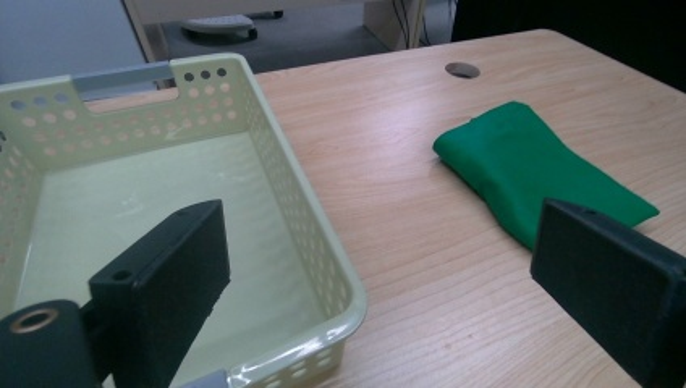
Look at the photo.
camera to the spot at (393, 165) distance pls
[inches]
13.9

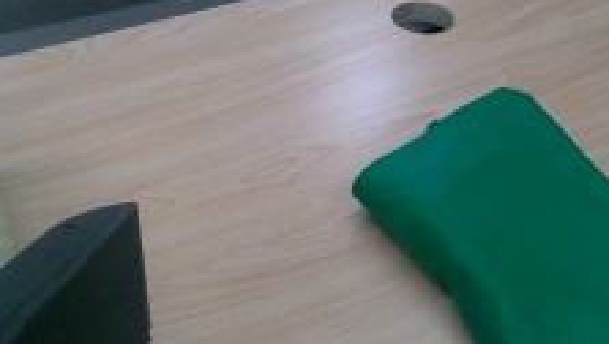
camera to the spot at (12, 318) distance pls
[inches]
2.5

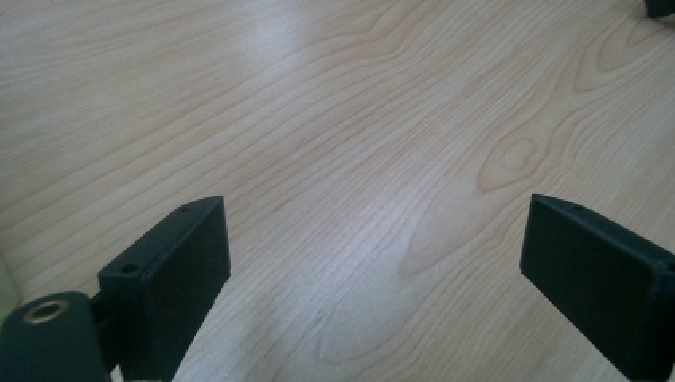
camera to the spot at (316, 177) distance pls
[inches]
6.2

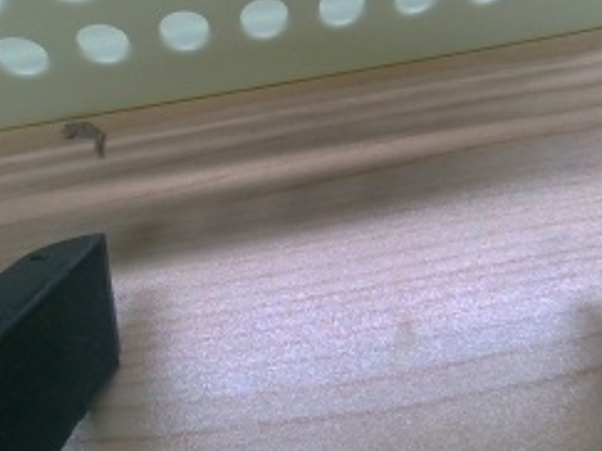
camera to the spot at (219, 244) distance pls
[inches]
4.3

